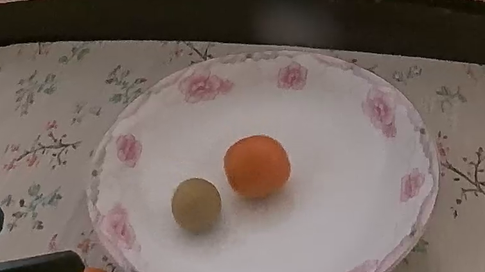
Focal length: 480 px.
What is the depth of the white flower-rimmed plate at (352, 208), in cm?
24.3
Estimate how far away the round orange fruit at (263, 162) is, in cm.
24.8
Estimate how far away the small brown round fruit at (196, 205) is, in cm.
24.4
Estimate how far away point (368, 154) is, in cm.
26.8
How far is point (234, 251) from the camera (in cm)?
23.9
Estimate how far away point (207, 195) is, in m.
0.235
